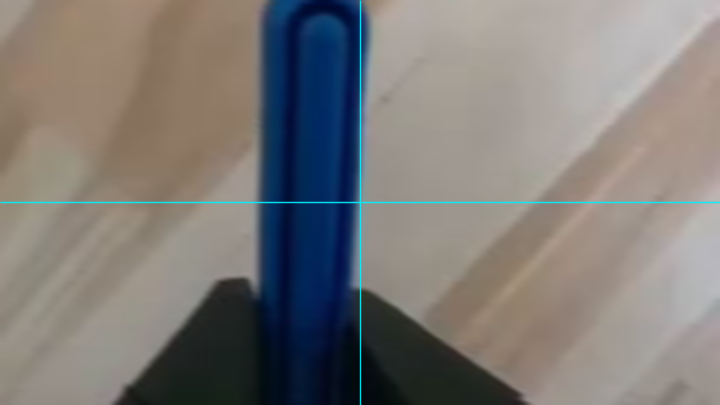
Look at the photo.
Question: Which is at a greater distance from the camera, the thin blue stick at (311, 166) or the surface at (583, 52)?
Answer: The surface at (583, 52).

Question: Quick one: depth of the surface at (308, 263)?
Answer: 9.2 centimetres.

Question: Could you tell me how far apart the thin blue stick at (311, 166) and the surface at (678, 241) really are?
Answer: 9.3 centimetres.

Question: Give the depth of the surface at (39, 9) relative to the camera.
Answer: 10.4 centimetres.

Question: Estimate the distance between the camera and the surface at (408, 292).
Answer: 14.4 centimetres.

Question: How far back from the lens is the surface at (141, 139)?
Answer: 11.6 centimetres.

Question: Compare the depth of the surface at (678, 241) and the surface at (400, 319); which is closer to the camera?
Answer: The surface at (400, 319).

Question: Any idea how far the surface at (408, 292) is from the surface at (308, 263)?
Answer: 5.4 centimetres.

